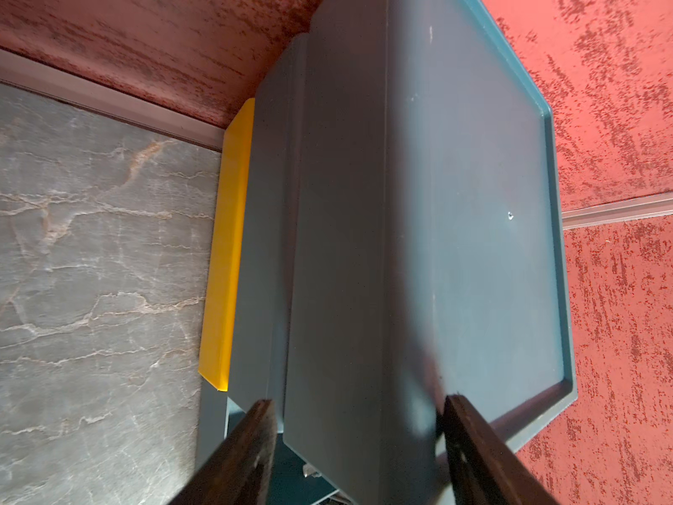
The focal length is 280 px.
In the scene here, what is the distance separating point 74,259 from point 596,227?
80.9 centimetres

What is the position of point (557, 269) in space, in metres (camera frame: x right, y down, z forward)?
(0.157, 0.011, 0.188)

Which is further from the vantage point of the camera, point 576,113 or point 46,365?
point 576,113

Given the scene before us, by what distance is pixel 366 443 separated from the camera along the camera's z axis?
85 millimetres

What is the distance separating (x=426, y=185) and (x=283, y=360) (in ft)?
0.322

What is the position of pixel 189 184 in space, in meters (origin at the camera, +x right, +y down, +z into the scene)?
(-0.129, -0.057, 0.262)

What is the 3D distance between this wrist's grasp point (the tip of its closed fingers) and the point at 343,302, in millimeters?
34

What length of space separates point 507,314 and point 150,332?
0.830ft

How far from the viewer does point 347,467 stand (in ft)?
0.296

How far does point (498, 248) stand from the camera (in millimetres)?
133

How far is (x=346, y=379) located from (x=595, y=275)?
70.4 cm

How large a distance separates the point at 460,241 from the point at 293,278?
0.255ft

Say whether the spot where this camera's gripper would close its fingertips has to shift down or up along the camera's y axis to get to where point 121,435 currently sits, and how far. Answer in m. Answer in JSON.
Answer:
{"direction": "down", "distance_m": 0.074}

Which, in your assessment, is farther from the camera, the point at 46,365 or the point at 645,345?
the point at 645,345

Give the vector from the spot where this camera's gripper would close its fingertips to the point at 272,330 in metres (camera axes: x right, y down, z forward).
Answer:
(-0.040, -0.013, 0.052)

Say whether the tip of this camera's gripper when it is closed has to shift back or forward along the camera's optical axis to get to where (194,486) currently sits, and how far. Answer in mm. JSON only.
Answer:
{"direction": "back", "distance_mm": 31}

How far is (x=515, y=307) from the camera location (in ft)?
0.456

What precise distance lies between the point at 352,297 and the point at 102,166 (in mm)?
234

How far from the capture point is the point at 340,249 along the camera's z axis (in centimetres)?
10.9

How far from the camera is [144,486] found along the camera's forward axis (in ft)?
0.734

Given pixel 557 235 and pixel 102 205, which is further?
pixel 102 205

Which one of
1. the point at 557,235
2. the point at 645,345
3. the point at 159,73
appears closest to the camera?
the point at 557,235

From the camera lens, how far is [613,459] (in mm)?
505

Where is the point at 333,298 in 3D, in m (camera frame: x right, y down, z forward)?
(0.000, 0.016, 0.108)

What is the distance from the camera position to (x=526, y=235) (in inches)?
6.22

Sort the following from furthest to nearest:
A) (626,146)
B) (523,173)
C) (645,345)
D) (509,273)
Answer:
(645,345)
(626,146)
(523,173)
(509,273)

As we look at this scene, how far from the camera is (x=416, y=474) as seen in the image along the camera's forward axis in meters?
0.078
